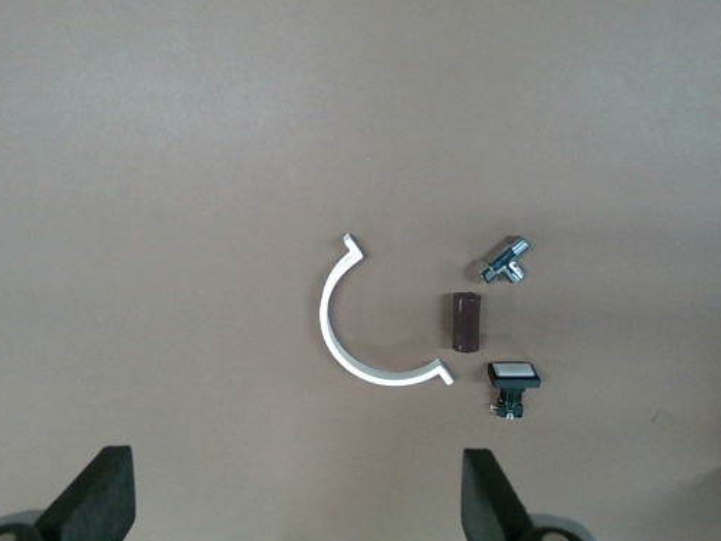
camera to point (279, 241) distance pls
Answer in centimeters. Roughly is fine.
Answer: 61 centimeters
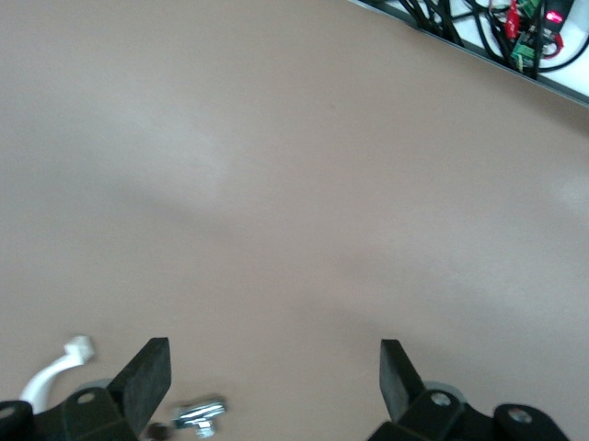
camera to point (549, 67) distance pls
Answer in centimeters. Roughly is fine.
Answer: 40 centimeters
